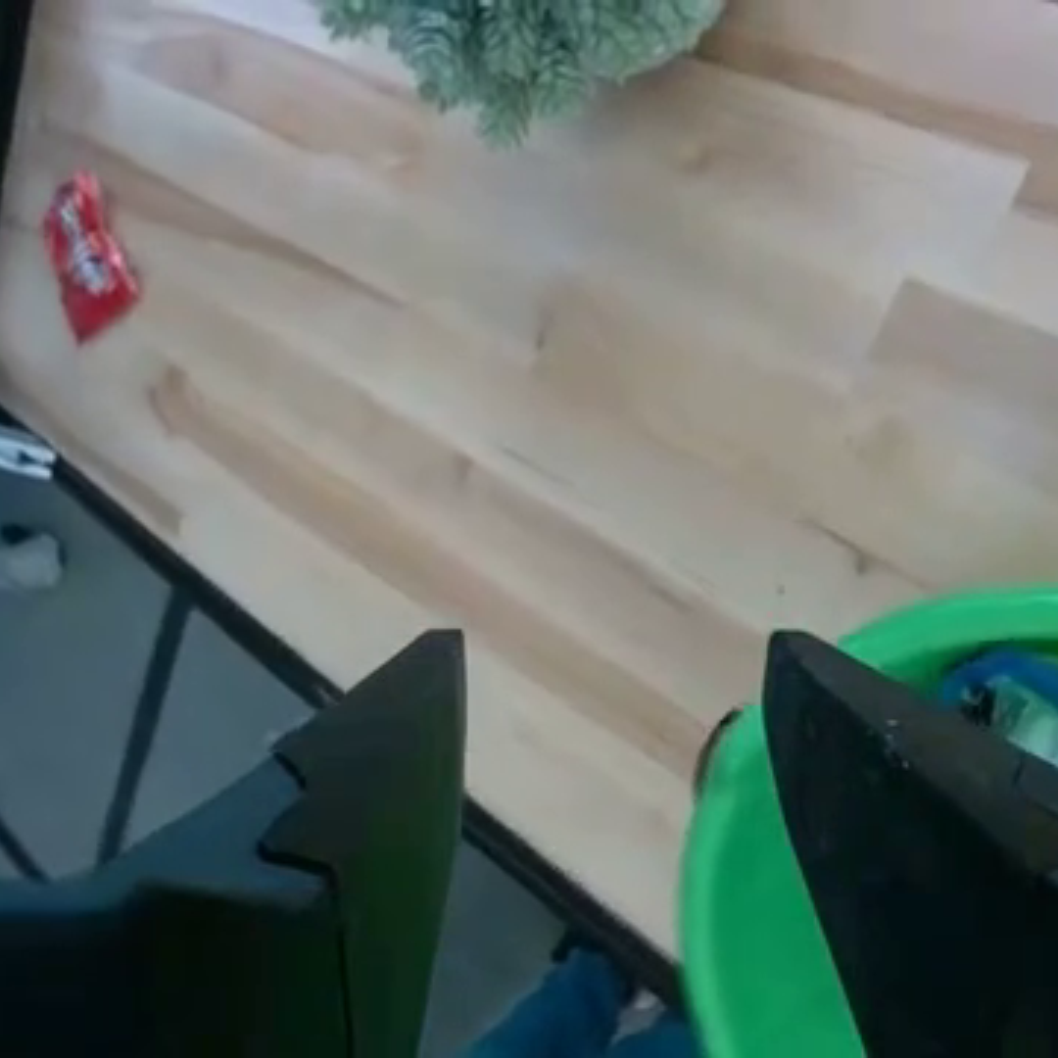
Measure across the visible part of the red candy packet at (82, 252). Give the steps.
Real size ≈ 8.4 cm
Opposite edges: (58, 189), (111, 323)
Size in pixels = √((111 − 58)² + (323 − 189)²) = 144 px
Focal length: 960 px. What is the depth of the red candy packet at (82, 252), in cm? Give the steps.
Distance = focal length × real size / size in pixels = 960 × 8.4 / 144 = 56.0 cm
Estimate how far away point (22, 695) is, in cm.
236.8
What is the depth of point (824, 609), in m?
0.341
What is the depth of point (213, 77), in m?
0.489
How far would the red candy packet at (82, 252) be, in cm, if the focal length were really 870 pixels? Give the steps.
Distance = focal length × real size / size in pixels = 870 × 8.4 / 144 = 50.8 cm
